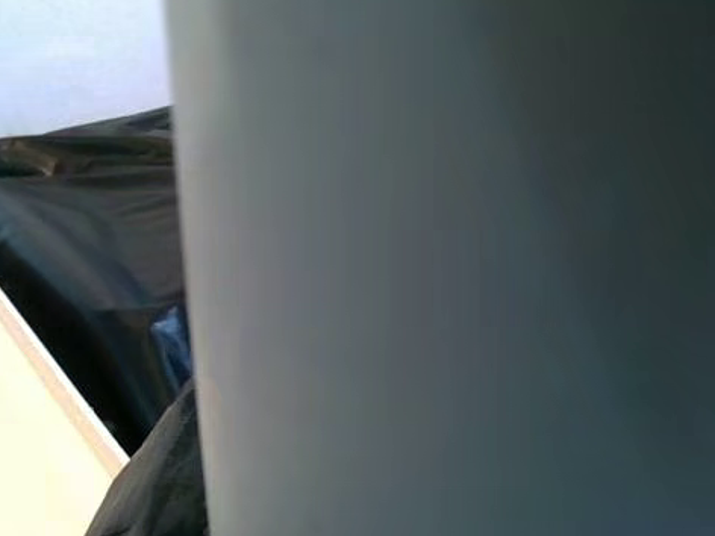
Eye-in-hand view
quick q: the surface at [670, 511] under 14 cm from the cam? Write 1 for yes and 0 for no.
1
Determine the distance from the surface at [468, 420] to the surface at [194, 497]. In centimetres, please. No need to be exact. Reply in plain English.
The distance is about 3 cm.
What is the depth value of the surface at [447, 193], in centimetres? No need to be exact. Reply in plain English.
7 cm, roughly.
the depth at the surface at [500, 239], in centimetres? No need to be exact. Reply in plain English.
Approximately 6 cm.
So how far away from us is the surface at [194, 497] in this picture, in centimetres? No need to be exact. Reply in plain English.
About 6 cm from the camera.
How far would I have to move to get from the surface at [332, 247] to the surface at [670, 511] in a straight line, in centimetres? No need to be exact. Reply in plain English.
It comes to 5 cm.
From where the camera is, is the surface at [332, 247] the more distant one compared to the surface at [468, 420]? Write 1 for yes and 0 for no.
1
